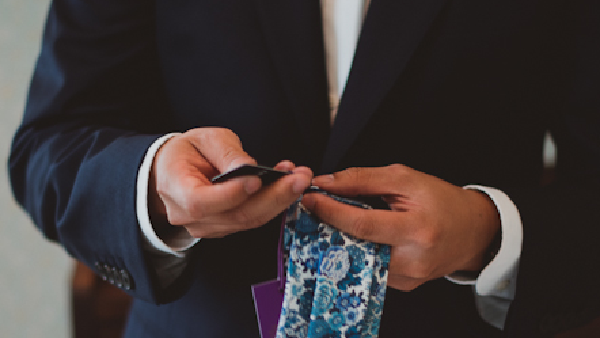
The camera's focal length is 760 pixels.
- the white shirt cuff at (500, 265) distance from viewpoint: 456 millimeters
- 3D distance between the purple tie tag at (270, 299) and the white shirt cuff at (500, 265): 139 millimeters
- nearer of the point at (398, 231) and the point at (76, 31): the point at (398, 231)
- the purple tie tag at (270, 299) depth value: 447 millimeters
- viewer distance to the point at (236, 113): 497 millimeters
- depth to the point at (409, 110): 478 millimeters
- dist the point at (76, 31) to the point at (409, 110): 236 millimeters
